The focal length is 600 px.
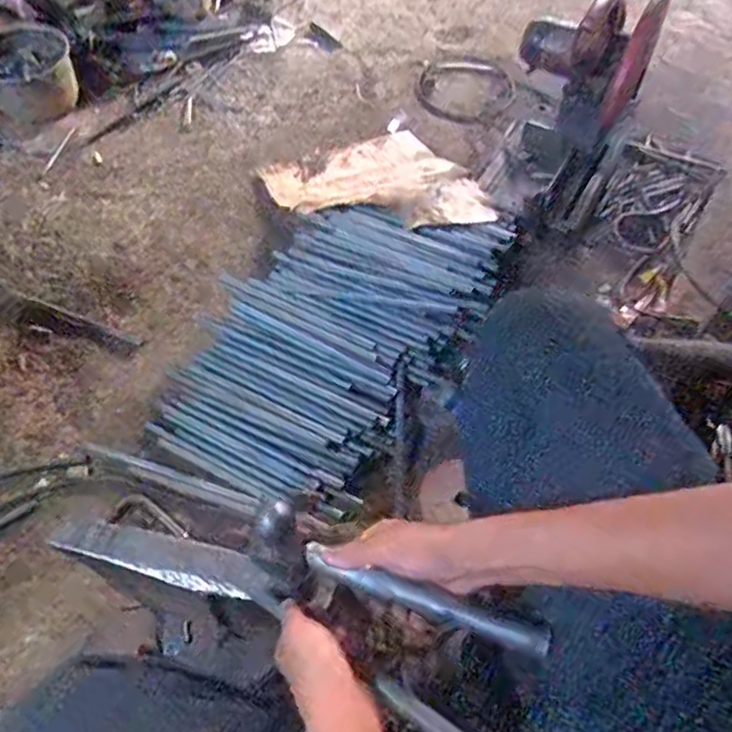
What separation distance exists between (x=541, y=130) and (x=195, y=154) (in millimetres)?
846

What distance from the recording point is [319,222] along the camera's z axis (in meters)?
1.230

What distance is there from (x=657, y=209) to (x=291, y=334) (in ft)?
2.983

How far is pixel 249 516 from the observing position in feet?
3.185

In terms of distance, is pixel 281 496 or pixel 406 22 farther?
pixel 406 22

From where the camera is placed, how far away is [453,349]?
109.2 cm

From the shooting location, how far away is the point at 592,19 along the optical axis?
1.054 metres

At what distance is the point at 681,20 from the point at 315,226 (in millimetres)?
1499

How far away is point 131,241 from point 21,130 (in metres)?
0.516

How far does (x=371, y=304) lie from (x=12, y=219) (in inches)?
35.70

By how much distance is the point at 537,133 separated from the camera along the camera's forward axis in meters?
1.394

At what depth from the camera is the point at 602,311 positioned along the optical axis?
119.5cm

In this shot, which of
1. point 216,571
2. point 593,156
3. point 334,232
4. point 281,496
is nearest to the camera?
point 216,571

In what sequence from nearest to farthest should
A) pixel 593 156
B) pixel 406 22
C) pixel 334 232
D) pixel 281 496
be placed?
1. pixel 281 496
2. pixel 334 232
3. pixel 593 156
4. pixel 406 22

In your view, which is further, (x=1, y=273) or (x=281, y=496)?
(x=1, y=273)

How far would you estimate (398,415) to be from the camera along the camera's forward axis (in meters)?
1.049

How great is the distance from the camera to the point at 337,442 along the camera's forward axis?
1022 millimetres

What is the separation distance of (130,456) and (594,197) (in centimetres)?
113.2

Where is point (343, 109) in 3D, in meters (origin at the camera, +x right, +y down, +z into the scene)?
(-0.065, -0.723, 1.668)

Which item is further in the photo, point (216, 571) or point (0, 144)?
point (0, 144)

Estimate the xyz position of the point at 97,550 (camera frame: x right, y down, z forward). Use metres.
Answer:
(-0.277, 0.191, 0.621)

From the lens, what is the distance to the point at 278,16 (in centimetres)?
195.7

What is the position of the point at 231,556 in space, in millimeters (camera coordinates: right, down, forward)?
(-136, 192, 612)
